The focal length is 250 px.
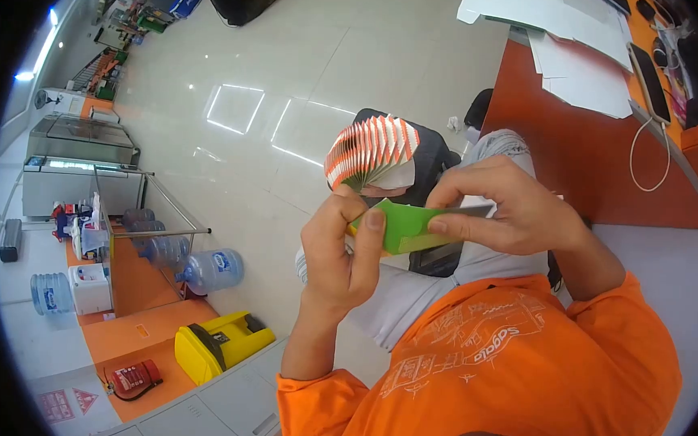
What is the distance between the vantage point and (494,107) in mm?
493

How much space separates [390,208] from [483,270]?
0.428m

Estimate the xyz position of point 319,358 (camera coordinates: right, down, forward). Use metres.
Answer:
(-0.042, 0.185, 0.288)

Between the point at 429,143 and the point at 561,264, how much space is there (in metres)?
0.516

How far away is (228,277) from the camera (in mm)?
1388

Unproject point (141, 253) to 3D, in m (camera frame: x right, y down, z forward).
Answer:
(-1.624, 0.266, 1.402)

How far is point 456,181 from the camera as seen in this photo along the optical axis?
16.3 cm

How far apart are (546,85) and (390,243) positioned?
301mm

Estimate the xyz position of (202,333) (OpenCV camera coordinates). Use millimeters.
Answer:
(-724, 552, 954)

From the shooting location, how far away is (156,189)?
2.003 meters

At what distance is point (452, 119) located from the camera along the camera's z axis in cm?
103.5

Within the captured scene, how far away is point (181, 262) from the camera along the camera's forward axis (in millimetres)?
1601

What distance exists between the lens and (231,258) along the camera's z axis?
141.2 cm

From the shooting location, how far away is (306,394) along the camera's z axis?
27.3 cm

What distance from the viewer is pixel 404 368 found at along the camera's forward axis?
29.0 centimetres
